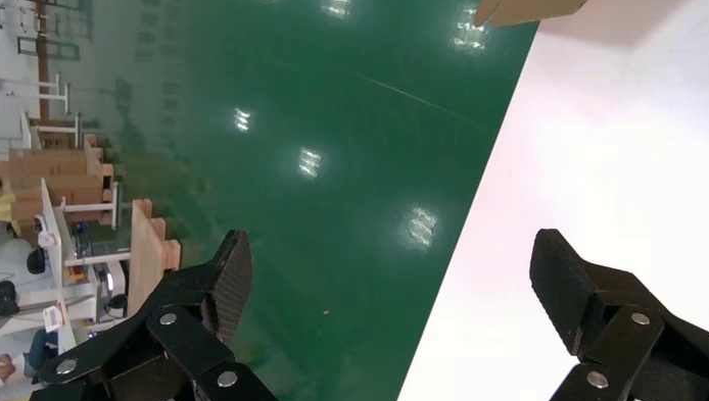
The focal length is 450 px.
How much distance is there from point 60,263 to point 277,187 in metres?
2.217

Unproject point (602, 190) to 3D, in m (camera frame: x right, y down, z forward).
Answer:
(0.156, -0.006, 0.275)

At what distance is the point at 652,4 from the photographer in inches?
9.87

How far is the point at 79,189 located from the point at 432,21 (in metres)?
3.063

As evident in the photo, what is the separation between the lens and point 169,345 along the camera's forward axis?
9.5 cm

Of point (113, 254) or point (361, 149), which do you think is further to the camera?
point (113, 254)

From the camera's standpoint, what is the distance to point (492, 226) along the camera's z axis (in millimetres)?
337

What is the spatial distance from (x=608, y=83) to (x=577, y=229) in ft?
0.306

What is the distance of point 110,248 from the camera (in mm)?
3219

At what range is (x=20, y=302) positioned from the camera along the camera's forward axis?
3146mm

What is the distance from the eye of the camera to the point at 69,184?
3.128 meters

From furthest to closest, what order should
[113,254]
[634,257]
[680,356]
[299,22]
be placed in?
[113,254] → [299,22] → [634,257] → [680,356]

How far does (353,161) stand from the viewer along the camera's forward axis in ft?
3.966

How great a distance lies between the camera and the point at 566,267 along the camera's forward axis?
5.00 inches

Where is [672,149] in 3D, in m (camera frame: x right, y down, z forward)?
(0.179, -0.029, 0.245)

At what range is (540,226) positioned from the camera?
307 millimetres

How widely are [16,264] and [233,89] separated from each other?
9.156 ft

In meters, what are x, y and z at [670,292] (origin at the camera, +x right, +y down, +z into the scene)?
(0.183, 0.053, 0.248)

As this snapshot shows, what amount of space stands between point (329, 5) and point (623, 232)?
1130 mm

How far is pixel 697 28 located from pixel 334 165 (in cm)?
106.6

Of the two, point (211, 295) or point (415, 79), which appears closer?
point (211, 295)

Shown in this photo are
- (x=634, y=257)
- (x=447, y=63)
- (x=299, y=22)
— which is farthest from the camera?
(x=299, y=22)

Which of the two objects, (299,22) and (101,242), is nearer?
(299,22)
